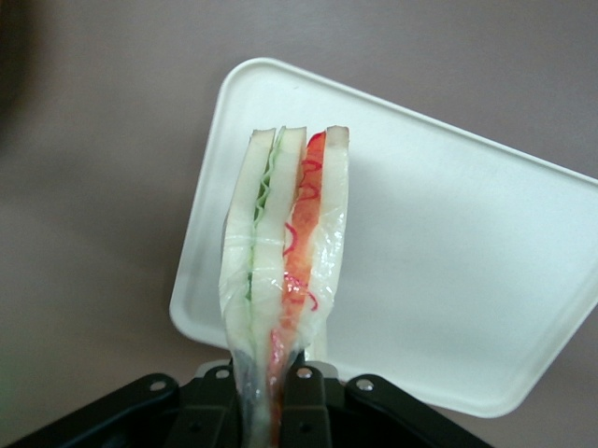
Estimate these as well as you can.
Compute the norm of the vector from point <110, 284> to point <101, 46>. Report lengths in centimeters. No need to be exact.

21

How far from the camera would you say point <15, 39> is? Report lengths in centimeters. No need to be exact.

27

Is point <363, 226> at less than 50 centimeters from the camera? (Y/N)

Y

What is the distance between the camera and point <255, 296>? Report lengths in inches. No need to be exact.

5

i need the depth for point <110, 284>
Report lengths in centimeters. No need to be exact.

35

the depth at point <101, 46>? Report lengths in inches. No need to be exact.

11

